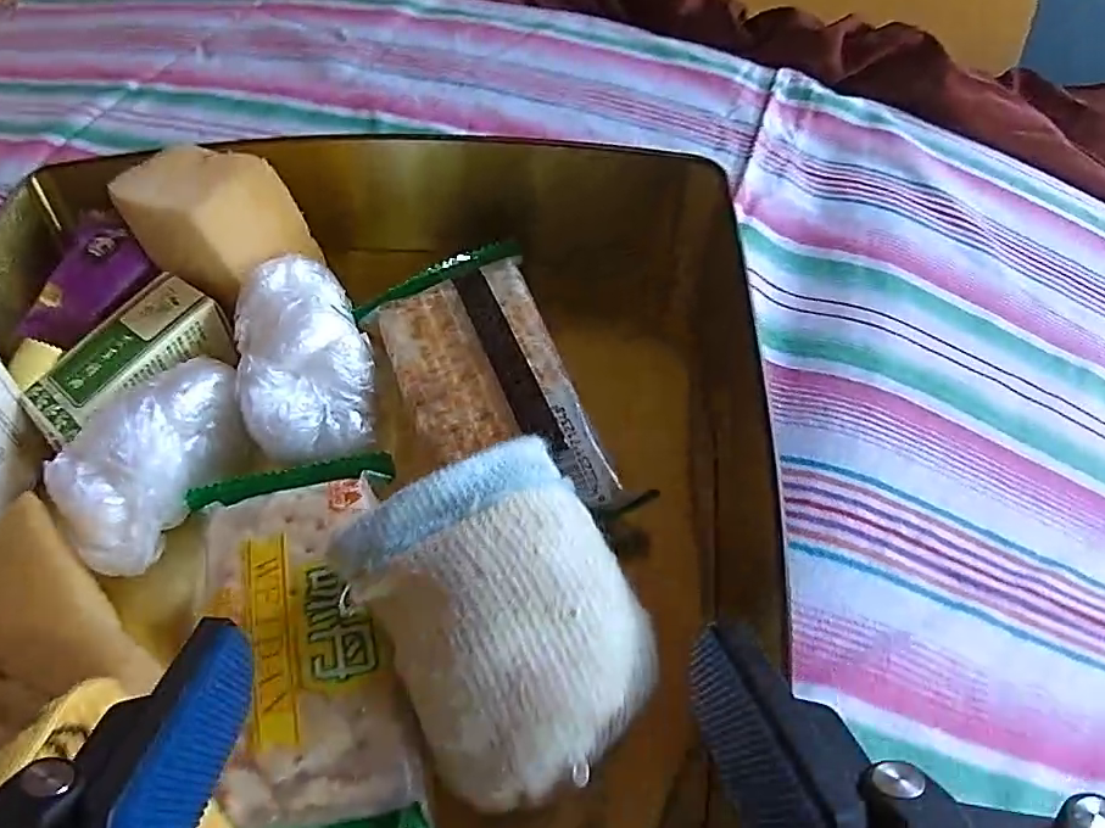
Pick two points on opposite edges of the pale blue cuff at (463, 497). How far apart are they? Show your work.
Real size ≈ 5.4 cm
Opposite edges: (330, 550), (553, 462)
Apparent size = √((553 - 330)² + (550 - 462)²) = 240 px
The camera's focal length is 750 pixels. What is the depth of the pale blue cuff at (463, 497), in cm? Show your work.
Distance from the camera = focal length · real size / apparent size = 750 · 5.4 / 240 = 16.9 cm
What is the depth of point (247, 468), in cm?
22.0
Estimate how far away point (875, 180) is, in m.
0.30
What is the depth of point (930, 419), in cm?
22.5
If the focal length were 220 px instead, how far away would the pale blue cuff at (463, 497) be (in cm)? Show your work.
Distance from the camera = focal length · real size / apparent size = 220 · 5.4 / 240 = 5.0 cm
